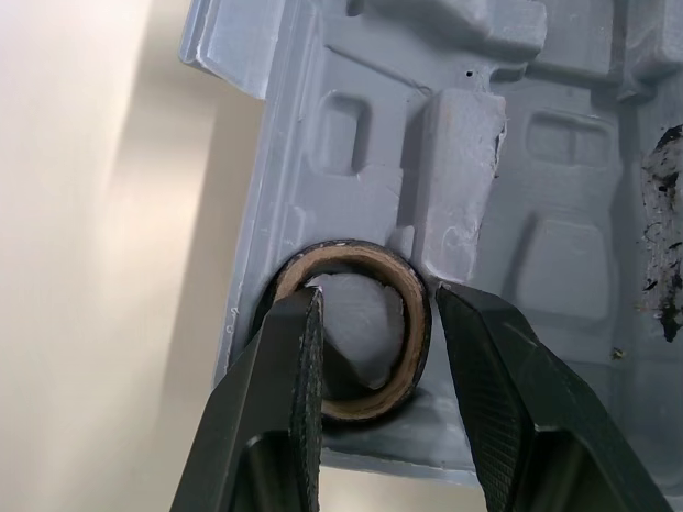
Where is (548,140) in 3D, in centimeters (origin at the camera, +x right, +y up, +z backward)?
(5.8, 3.3, -12.1)

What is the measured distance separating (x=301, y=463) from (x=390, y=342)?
45mm

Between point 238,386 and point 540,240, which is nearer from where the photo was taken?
point 238,386

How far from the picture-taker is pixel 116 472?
0.099 meters

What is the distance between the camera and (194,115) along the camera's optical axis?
118mm

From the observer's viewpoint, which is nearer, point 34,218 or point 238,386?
point 238,386

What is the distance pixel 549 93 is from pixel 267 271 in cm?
9.4

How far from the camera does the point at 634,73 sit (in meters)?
0.120

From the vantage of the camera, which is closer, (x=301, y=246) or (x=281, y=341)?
(x=281, y=341)

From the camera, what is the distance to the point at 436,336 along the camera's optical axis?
0.342ft

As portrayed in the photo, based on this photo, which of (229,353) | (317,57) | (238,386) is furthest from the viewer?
(317,57)

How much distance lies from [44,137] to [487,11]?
12.2 cm

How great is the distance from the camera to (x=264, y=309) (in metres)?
0.098

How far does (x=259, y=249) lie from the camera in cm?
9.7

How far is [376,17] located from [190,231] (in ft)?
0.253

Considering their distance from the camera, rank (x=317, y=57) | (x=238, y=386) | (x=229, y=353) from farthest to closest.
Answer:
(x=317, y=57), (x=229, y=353), (x=238, y=386)

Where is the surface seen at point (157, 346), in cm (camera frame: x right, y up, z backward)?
(-4.5, -2.2, -10.7)

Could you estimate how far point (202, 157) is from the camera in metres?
0.117

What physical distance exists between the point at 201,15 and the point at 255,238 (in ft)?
0.164

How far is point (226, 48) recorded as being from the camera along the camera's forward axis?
0.096 metres

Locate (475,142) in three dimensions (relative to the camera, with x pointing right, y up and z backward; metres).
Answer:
(0.033, 0.028, -0.106)

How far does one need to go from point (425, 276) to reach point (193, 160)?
2.69 inches

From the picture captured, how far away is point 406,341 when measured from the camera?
0.101 m
